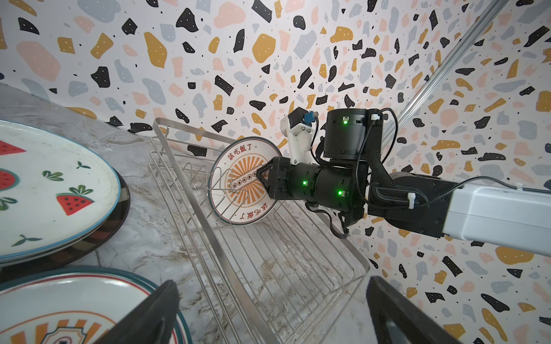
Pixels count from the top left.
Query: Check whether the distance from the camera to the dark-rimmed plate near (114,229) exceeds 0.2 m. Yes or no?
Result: yes
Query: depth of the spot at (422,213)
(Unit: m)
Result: Approximately 0.204 m.
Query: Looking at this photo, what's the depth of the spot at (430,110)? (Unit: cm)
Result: It's 75.4 cm away.
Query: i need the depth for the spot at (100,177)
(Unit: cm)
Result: The depth is 28.5 cm.
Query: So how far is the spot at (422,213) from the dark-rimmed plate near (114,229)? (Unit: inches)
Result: Looks like 14.4 in.
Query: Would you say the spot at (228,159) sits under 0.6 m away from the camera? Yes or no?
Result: yes
